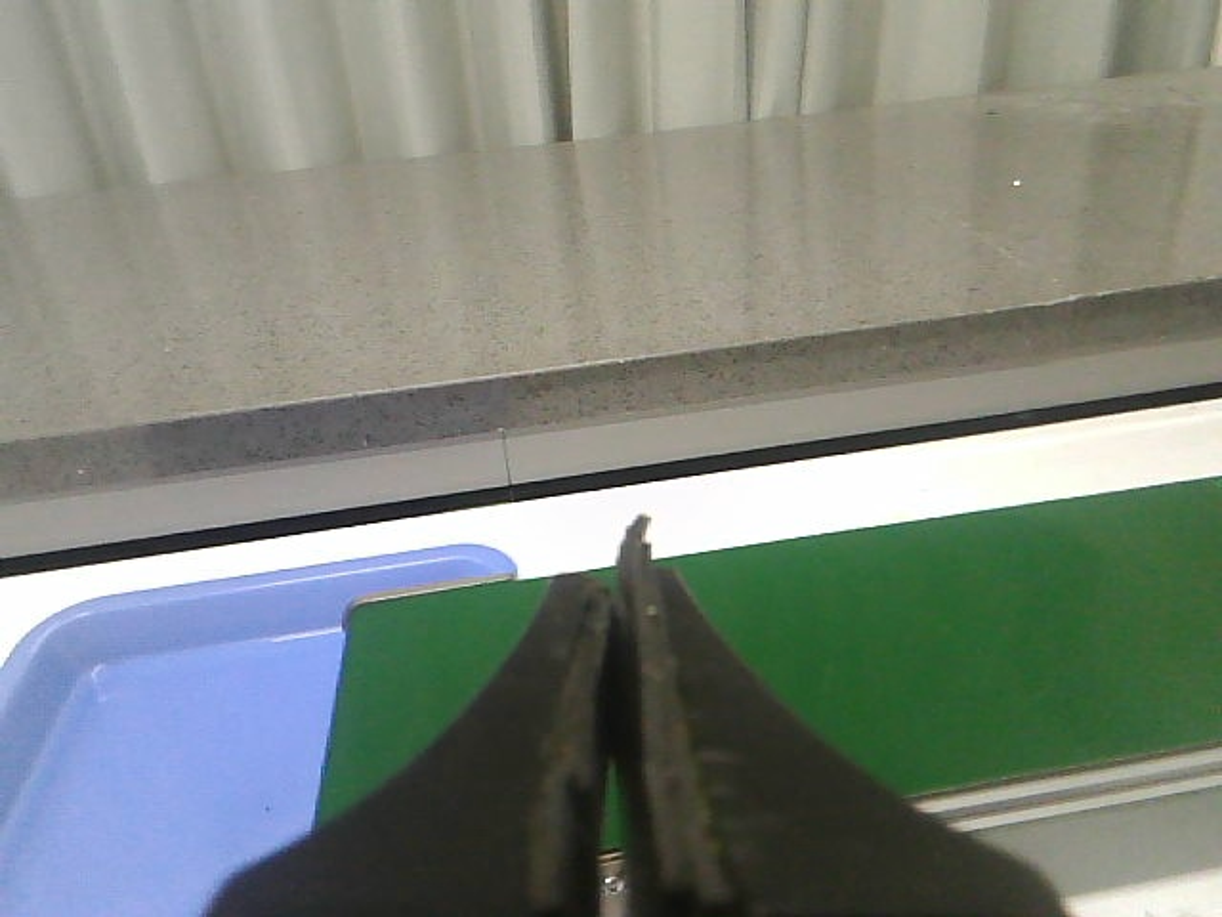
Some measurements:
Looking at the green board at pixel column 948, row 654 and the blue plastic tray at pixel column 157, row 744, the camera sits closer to the green board.
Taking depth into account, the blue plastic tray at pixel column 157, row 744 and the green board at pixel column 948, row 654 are 0.369 meters apart.
